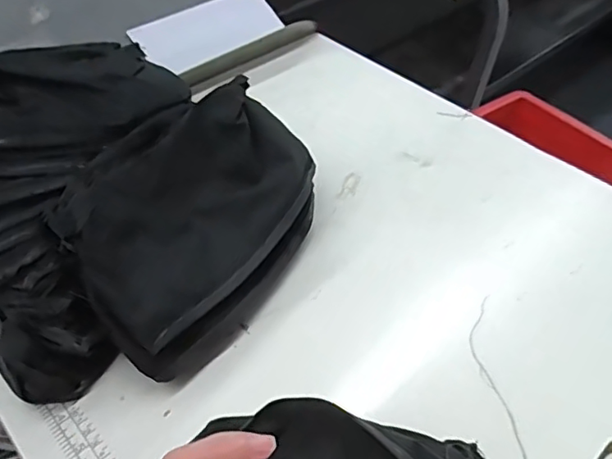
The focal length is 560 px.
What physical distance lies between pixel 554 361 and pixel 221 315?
0.789ft

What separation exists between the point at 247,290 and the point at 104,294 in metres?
0.105

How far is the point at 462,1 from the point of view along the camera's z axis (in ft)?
5.884

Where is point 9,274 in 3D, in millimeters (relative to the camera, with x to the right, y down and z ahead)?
(-206, 31, 377)

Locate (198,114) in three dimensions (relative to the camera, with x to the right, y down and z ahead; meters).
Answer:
(-0.090, -0.096, 0.465)

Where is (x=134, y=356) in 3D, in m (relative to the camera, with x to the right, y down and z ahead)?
(-0.112, 0.083, 0.362)

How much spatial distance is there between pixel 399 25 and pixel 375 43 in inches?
3.65

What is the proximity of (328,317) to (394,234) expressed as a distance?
111 mm

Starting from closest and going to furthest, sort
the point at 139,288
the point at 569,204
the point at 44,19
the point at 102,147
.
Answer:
the point at 139,288 → the point at 102,147 → the point at 569,204 → the point at 44,19

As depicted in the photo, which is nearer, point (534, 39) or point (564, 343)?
point (564, 343)

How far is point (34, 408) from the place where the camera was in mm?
364

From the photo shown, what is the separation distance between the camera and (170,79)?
55.6 centimetres

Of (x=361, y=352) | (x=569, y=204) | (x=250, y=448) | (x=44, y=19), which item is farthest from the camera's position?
(x=44, y=19)

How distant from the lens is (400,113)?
0.626 m

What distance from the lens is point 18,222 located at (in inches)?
15.75

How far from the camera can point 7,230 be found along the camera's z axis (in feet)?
1.294

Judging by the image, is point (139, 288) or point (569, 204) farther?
point (569, 204)

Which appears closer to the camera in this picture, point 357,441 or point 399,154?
point 357,441

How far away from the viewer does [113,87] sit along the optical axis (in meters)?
0.499

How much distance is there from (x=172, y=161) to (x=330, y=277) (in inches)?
6.28

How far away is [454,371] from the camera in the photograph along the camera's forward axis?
0.407 metres

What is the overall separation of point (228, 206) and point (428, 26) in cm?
156.4

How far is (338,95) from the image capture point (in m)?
0.647
